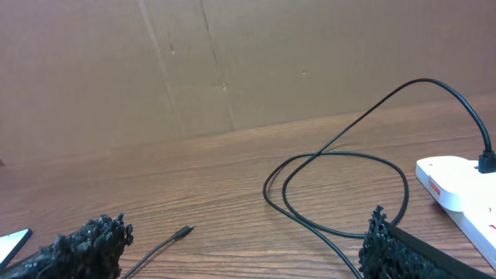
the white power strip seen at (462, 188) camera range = 255 millimetres.
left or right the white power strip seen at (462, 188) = Right.
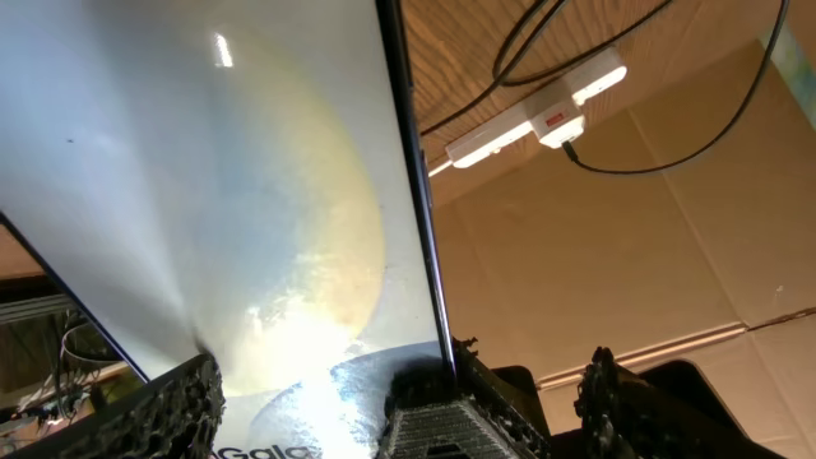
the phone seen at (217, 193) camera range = 71 millimetres.
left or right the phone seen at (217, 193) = Left.
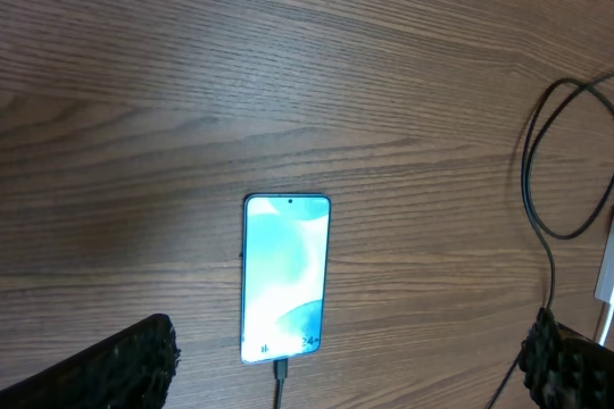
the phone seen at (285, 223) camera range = 319 millimetres.
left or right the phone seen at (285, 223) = Left.
